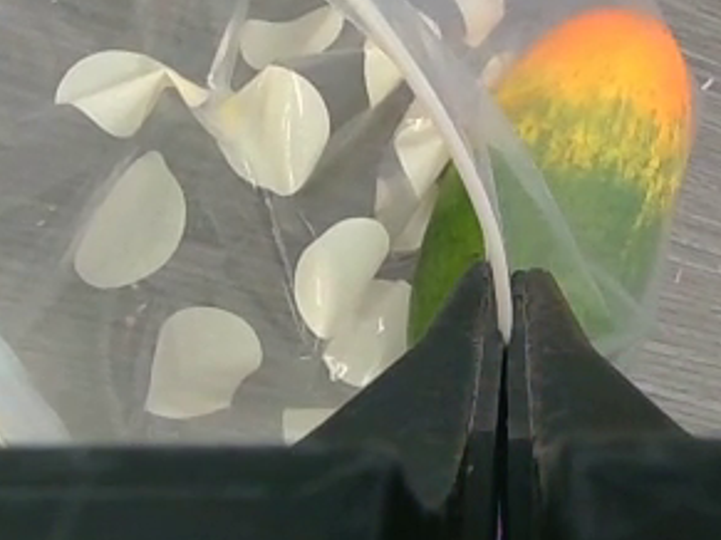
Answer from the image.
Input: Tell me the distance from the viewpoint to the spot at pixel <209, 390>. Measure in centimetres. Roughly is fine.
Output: That's 30 cm.
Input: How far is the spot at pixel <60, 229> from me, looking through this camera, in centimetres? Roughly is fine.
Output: Its depth is about 30 cm.
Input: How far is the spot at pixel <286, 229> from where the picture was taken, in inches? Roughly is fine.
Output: Looks like 12 in.
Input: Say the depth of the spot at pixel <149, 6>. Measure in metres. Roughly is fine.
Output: Its depth is about 0.30 m.
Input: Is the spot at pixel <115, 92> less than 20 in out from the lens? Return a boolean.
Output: true
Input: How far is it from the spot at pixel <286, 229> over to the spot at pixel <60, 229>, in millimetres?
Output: The distance is about 64 mm.
